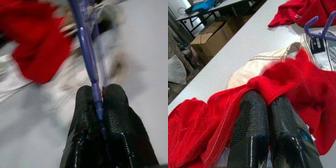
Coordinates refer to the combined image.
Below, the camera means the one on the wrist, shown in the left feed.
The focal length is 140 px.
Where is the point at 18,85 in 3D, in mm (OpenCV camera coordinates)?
(-133, 3, 296)

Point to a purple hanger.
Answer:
[86,52]

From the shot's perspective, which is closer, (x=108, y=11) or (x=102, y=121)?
(x=102, y=121)

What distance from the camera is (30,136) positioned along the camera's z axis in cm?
19.0

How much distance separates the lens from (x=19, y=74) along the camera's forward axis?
1.083ft

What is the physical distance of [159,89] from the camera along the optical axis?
0.675 feet

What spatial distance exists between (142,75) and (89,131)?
0.20m

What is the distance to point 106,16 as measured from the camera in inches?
9.08

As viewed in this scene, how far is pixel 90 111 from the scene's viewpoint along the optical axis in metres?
0.07

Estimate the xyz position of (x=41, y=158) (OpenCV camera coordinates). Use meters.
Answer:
(-0.048, 0.085, 0.165)

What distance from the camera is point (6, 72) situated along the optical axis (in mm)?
351

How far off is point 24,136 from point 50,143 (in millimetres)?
42

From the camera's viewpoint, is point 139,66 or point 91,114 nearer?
point 91,114

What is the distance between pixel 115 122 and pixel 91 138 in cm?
1.2

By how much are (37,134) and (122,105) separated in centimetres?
15.5

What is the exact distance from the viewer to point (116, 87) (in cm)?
8.4

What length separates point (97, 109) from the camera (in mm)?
72

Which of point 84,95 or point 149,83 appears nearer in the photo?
point 84,95
